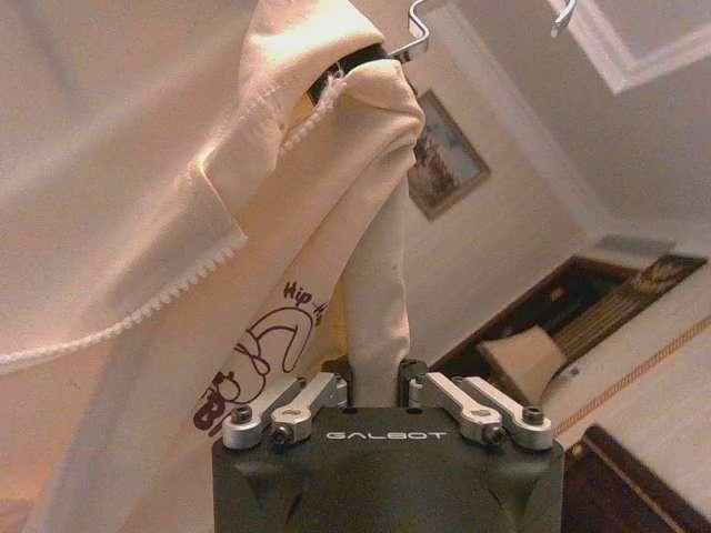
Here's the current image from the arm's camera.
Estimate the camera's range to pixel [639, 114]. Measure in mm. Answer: 2406
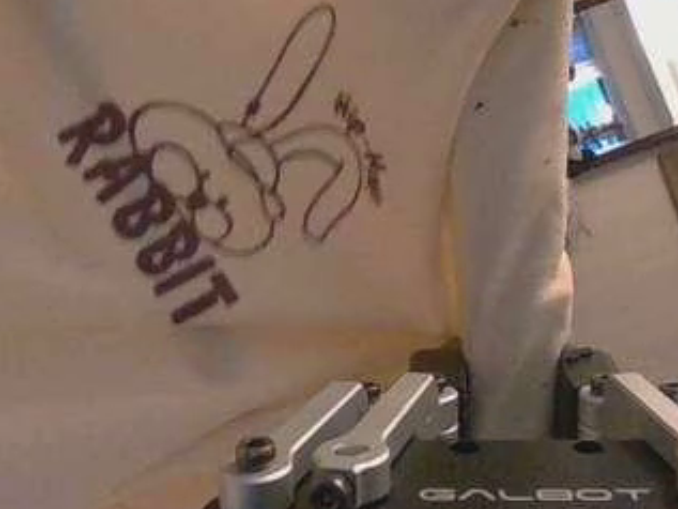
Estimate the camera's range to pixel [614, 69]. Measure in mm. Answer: 3413
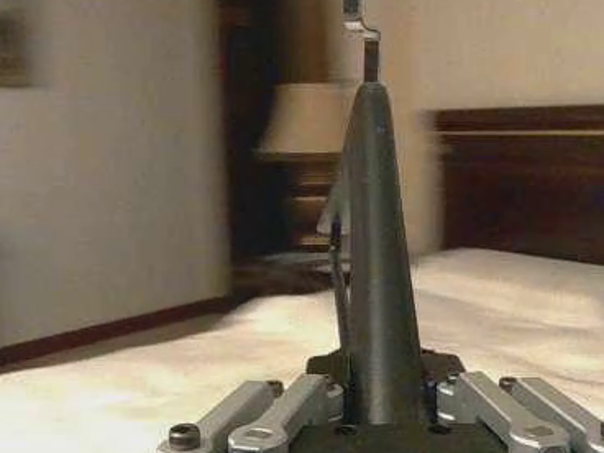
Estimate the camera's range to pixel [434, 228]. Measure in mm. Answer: 2724
